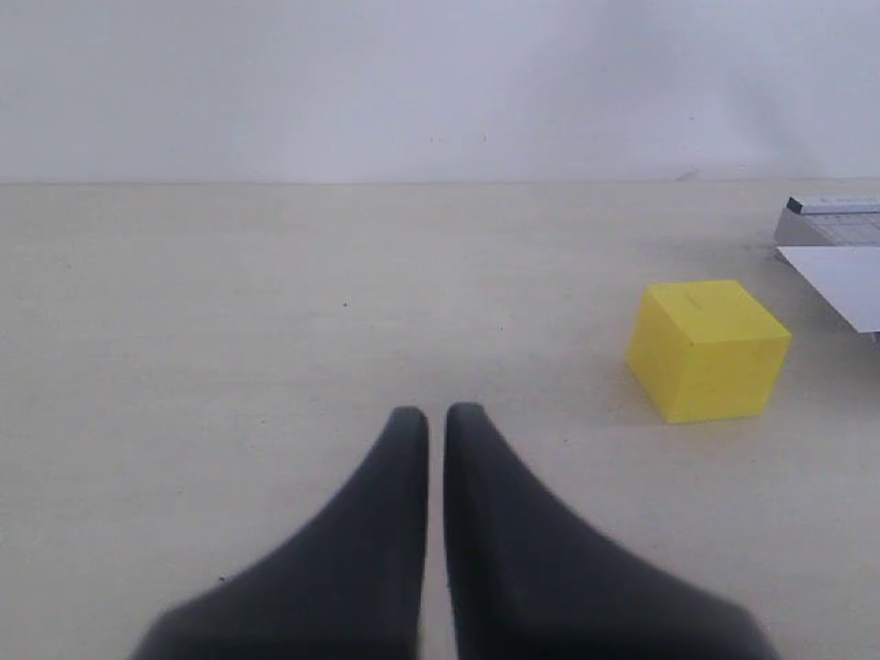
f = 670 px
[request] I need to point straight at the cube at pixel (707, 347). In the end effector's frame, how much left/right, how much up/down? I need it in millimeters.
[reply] To center the cube at pixel (707, 347) on the tool axis, the gripper moves 143 millimeters to the right and 80 millimeters down.
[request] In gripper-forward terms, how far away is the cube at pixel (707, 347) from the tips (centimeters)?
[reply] The approach-axis offset between the TCP and the cube at pixel (707, 347) is 23.1 centimeters.
